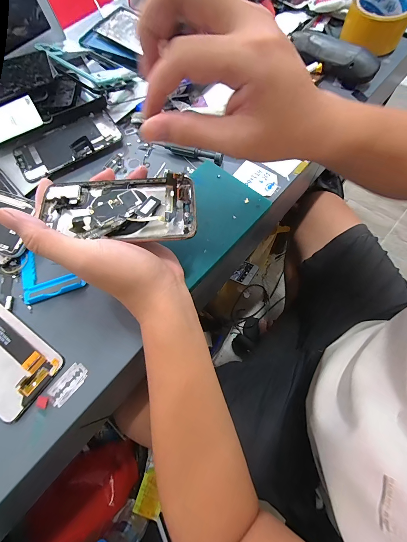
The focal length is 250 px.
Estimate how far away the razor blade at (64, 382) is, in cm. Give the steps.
Endpoints: (85, 367), (48, 405)
Physical span ≈ 5.3 cm
Span in pixels = sqrt((85 - 48)^2 + (405 - 367)^2) = 53 px
Depth = focal length * physical span / span in pixels = 250 * 5.3 / 53 = 25.0 cm
